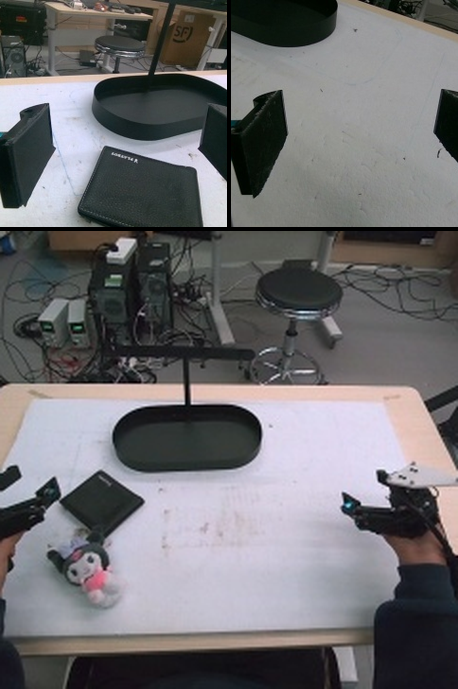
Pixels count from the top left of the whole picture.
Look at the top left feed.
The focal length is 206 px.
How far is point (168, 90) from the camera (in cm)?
45.5
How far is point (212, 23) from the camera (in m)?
2.396
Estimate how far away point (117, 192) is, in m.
0.202
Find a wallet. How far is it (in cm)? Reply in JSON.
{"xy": [142, 192], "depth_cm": 20.6}
